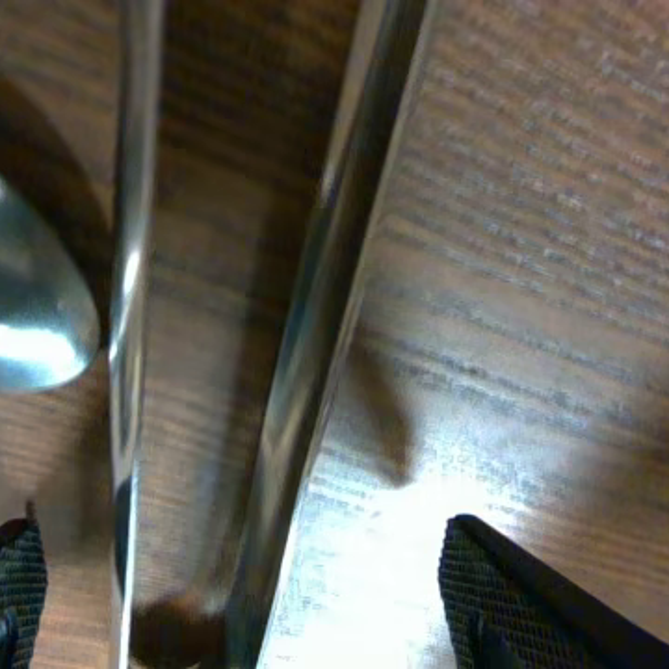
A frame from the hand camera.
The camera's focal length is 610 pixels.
Before approaching the long metal handle at <322, 316>, how far must I move horizontally and vertically to be lined up? Tell me briefly. -> Move 1.2cm to the right and 3.6cm up to align with the long metal handle at <322, 316>.
How much does the wrist need to advance for the fingertips to be even with the slim metal utensil handle at <131, 179>? Tell me briefly. -> 0.6cm.
the depth at the long metal handle at <322, 316>? Tell me briefly. -> It's about 8.7cm away.
wrist view, how much up or down to line the jaws with the slim metal utensil handle at <131, 179>? Tell me briefly. -> Moving 5.6cm up aligns it.
Does the slim metal utensil handle at <131, 179> appear on the left or right relative to the tool tip? Tell me briefly. -> My answer: left.
